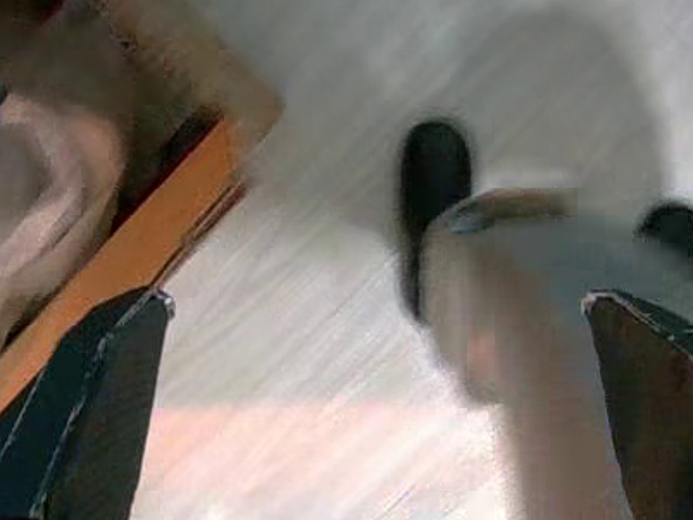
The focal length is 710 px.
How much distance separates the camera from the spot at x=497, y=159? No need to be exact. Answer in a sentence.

The z-distance from the camera to the spot at x=497, y=159 is 0.64 meters.

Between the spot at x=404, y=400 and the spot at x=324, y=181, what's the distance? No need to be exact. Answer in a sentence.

The actual distance between the spot at x=404, y=400 and the spot at x=324, y=181 is close to 0.22 meters.

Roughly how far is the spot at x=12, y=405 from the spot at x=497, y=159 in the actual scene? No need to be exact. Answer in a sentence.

Measured in 3D, the distance from the spot at x=12, y=405 to the spot at x=497, y=159 is 0.60 meters.

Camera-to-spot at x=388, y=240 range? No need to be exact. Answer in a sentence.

The range from the camera to the spot at x=388, y=240 is 0.66 meters.

